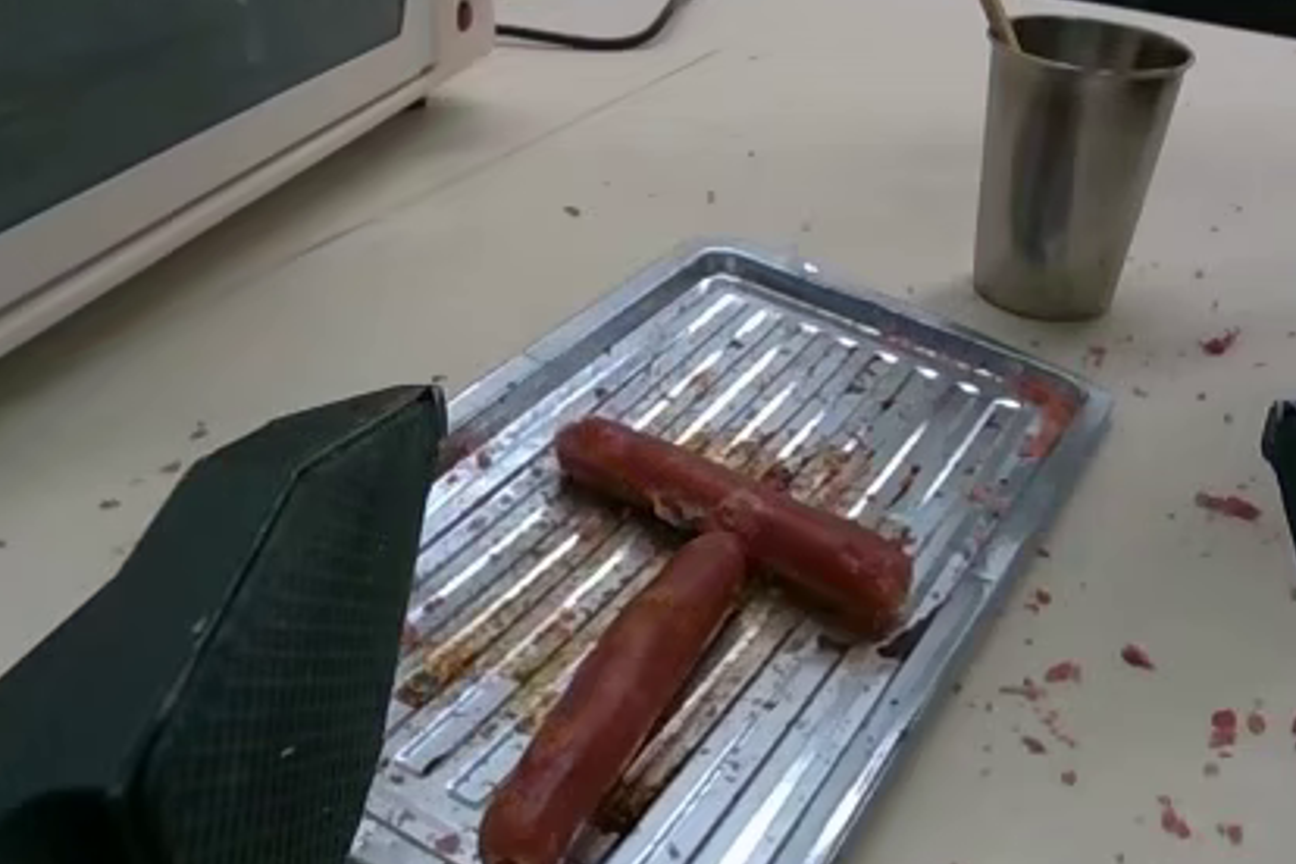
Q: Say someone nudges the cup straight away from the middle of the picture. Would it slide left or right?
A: right
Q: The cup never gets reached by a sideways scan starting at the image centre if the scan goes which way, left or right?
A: left
